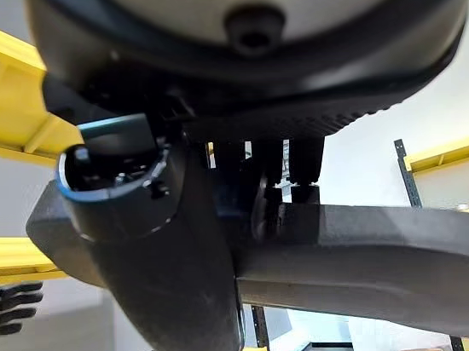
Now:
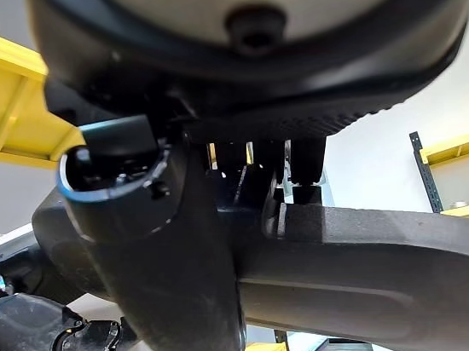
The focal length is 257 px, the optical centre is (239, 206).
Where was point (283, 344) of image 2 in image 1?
[264, 349]
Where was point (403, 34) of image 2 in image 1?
on the gripper
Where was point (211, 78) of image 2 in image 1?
on the gripper
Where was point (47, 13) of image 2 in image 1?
on the gripper
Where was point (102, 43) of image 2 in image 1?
on the gripper
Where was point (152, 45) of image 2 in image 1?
on the gripper
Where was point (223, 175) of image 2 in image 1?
hidden
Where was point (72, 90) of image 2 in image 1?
on the gripper
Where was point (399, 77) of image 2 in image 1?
on the gripper
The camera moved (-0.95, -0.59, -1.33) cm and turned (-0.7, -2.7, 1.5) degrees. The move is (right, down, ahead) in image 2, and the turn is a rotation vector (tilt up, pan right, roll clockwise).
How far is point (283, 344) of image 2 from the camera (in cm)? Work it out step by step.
Same point in image 1: (264, 349)
Lens distortion: small
With the camera's turn undone = (264, 349) rotated by (0.7, 2.7, -1.5) degrees = (280, 345)
Disparity in x = 280 - 283 = -3 px, too small to triangulate
Depth: about 85.4 cm
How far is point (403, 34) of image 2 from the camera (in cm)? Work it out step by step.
Same point in image 1: it moves with the camera, so can't triangulate
Depth: about 4.0 cm
